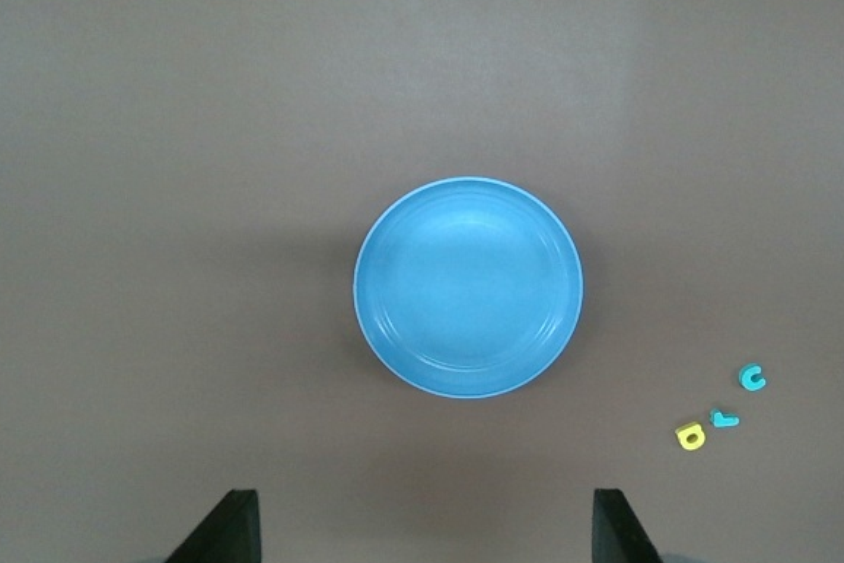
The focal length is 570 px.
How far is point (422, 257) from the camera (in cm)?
49.9
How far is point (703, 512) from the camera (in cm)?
58.3
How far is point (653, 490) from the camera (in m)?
0.57
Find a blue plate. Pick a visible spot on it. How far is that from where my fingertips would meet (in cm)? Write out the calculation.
Where the fingertips would meet: pixel (428, 501), depth ≈ 16.4 cm
Blue plate: pixel (467, 288), depth ≈ 50.8 cm
Ahead = object depth - fingertip depth = 50.8 - 16.4 = 34.4 cm
Right of the fingertips ≈ 1.4 cm
Down from the fingertips ≈ -6.2 cm
Distance = √(ahead² + right² + down²) = √(34.4² + 1.4² + (-6.2)²) = 35.0 cm
